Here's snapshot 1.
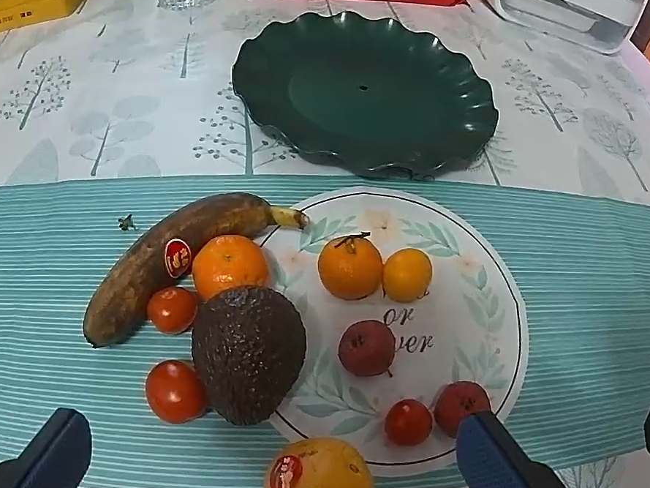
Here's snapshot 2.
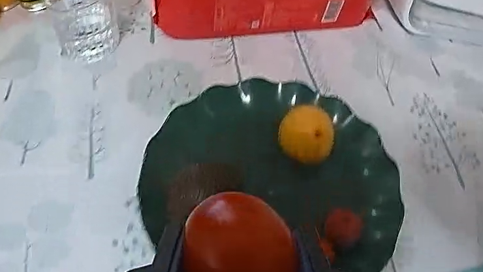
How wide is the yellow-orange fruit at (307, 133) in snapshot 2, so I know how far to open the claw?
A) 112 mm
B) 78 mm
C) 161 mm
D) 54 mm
D) 54 mm
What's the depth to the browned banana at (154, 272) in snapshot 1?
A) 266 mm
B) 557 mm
A) 266 mm
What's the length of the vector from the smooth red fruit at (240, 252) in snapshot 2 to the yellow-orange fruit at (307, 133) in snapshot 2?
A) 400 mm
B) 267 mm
B) 267 mm
